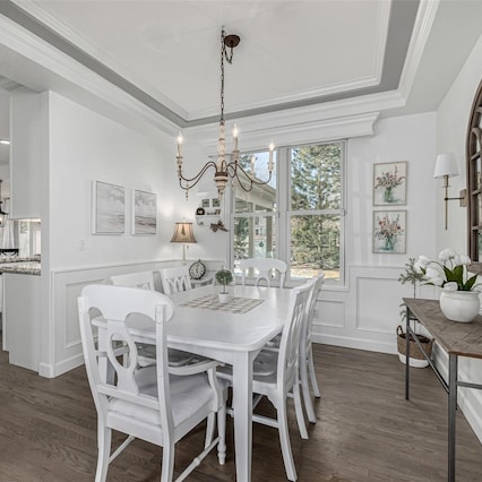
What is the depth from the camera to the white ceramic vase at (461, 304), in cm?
177.1
